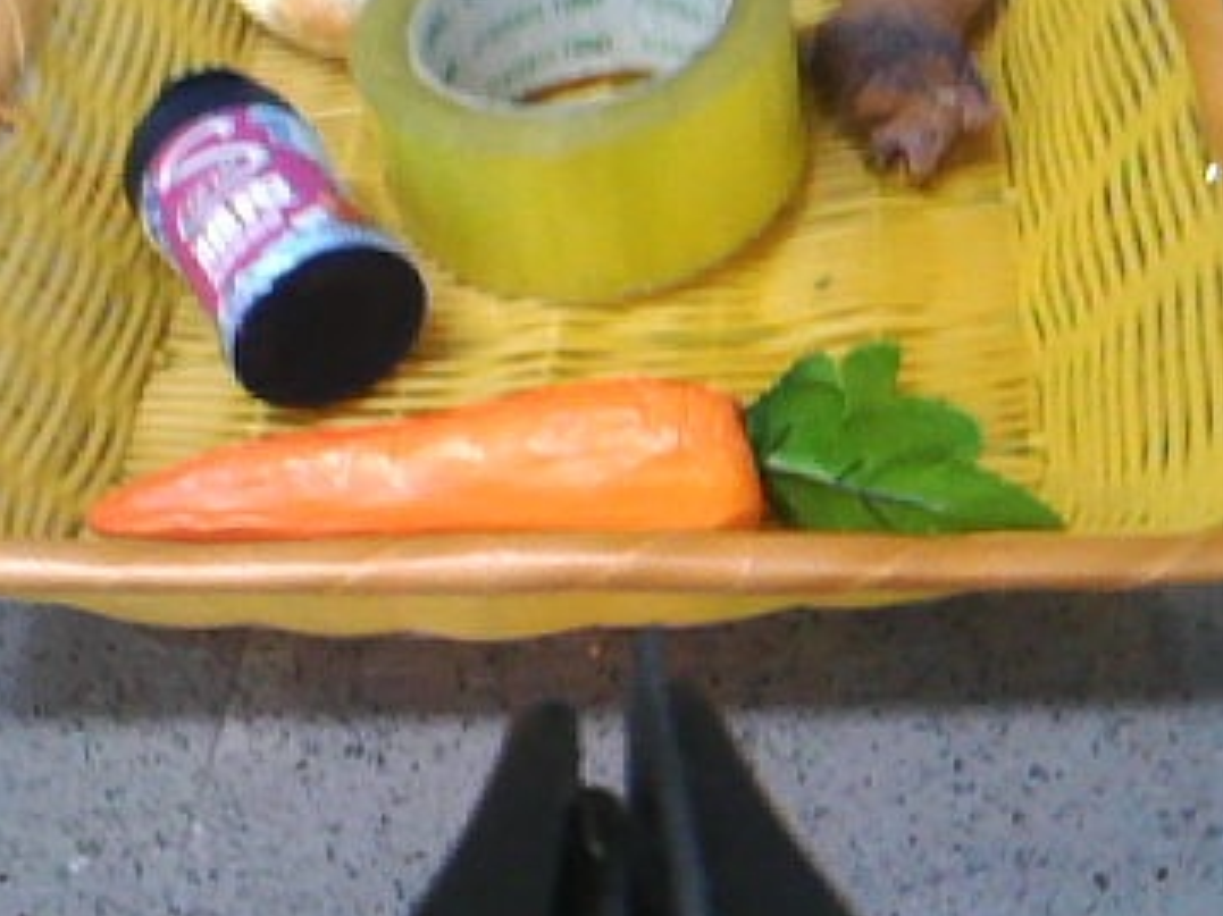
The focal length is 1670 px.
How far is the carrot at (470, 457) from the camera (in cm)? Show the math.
Real size ≈ 12.1 cm
Opposite edges: (174, 464), (749, 452)
Size in pixels = sqrt((749 - 174)^2 + (464 - 452)^2) = 575 px
Depth = focal length * real size / size in pixels = 1670 * 12.1 / 575 = 35.1 cm
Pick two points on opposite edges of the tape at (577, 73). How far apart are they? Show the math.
Real size ≈ 10.0 cm
Opposite edges: (387, 159), (792, 38)
Size in pixels = sqrt((792 - 387)^2 + (159 - 38)^2) = 423 px
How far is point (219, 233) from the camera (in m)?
0.374
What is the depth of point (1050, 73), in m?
0.433
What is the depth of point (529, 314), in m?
0.414
